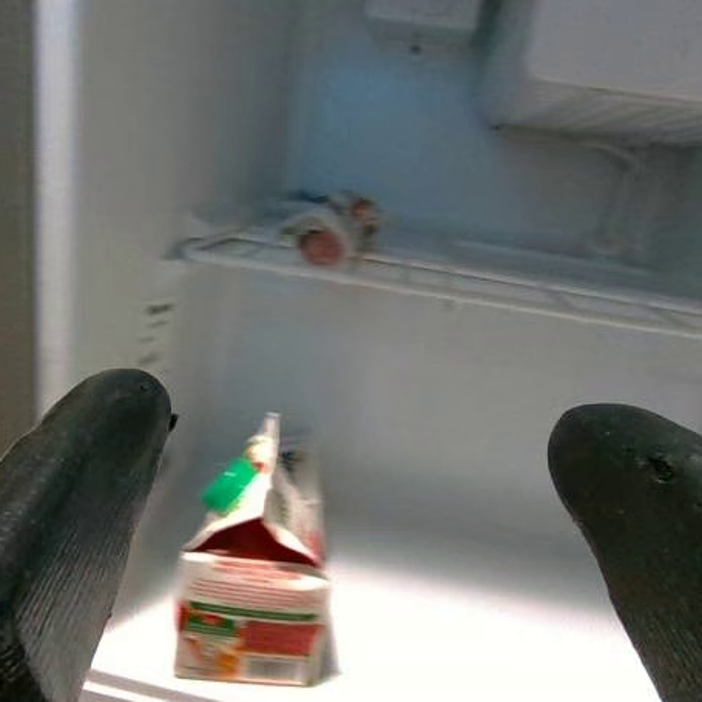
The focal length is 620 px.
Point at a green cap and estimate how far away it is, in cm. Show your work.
Location: (222, 494)
Endpoints: (209, 508), (252, 464)
Apparent size = √((252 - 209)² + (508 - 464)²) = 62 px
Actual size ≈ 2.8 cm
Depth = focal length · actual size / apparent size = 620 · 2.8 / 62 = 28.0 cm
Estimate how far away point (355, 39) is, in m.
0.486
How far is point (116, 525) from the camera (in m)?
0.080
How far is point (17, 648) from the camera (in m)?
0.058
